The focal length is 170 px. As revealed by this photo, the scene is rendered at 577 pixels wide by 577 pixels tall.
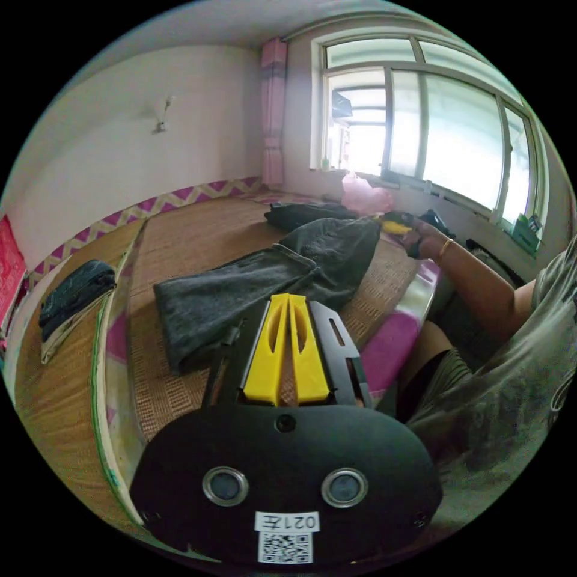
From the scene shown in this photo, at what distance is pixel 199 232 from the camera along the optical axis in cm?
72.2

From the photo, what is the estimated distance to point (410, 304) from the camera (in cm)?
35.7

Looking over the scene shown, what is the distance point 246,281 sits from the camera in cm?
35.1

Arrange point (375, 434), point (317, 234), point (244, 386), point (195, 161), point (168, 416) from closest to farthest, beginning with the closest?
1. point (375, 434)
2. point (244, 386)
3. point (168, 416)
4. point (317, 234)
5. point (195, 161)

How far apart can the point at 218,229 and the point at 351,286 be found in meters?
0.68

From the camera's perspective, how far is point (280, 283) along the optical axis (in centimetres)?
35.9

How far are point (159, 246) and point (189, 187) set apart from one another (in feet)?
4.02

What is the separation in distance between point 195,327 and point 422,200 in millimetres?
1368

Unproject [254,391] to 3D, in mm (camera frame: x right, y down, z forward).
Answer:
(-15, 40, 61)

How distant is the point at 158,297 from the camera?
0.967 ft

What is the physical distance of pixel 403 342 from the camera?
0.928 feet

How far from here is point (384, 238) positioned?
0.67 m

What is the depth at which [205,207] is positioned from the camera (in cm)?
120.3

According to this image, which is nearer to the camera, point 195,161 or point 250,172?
point 195,161

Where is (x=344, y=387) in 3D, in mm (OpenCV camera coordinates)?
(22, 39, 62)

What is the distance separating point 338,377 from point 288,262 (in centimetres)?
38.5

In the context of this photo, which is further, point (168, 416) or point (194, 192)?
point (194, 192)

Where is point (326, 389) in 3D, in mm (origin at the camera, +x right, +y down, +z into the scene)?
(14, 39, 62)

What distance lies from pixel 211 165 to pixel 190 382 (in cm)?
197.8

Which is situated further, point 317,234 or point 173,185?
point 173,185

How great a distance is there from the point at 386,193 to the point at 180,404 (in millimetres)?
1201

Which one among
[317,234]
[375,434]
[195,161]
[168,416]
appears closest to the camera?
[375,434]

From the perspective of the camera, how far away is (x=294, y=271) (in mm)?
401
